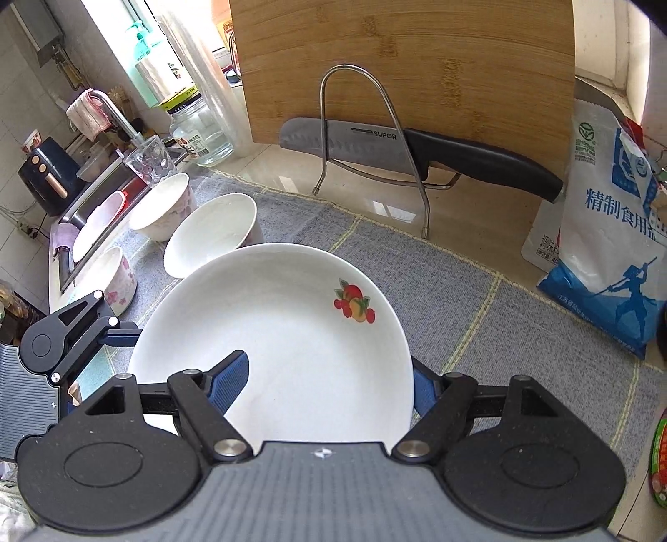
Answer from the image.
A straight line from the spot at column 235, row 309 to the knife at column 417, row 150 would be 0.195 metres long.
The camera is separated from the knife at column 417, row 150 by 0.238 metres.
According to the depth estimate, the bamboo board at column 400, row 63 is 0.208 metres from the camera.
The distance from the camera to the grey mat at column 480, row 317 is 0.209 metres.
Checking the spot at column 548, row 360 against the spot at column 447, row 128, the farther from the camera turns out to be the spot at column 447, row 128.
